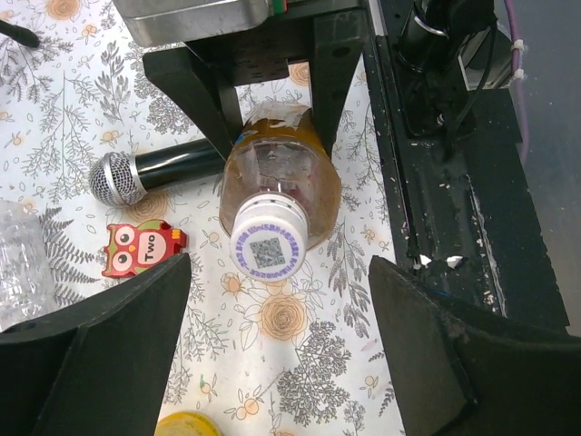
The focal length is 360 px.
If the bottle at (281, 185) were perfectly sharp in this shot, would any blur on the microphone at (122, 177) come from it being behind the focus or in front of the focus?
behind the focus

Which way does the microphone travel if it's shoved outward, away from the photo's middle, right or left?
left

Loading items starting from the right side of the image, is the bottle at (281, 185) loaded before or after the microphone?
before

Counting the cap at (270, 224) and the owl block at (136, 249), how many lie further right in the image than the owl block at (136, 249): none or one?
one

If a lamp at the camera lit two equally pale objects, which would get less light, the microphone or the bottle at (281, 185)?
the microphone

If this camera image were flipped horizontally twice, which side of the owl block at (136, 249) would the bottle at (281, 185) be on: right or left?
right

